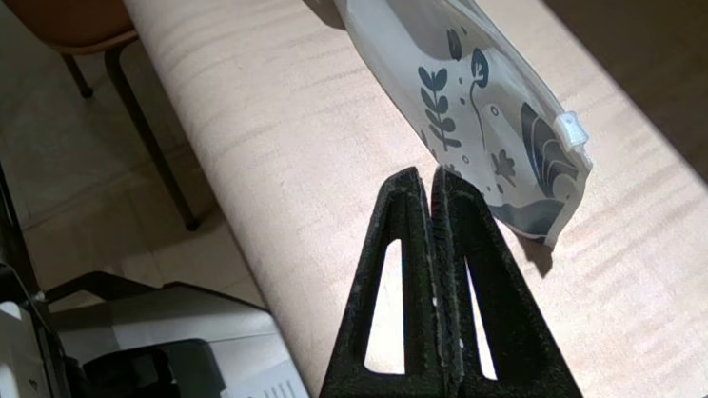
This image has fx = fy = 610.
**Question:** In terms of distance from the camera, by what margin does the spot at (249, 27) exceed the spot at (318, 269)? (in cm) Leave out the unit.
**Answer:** 7.0

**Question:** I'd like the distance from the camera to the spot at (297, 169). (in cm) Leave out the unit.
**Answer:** 31.5

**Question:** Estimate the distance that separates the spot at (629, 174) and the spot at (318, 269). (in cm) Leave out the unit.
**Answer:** 16.1

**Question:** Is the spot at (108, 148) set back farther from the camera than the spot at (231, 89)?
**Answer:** yes

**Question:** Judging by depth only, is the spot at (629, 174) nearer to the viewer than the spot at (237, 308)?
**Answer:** yes

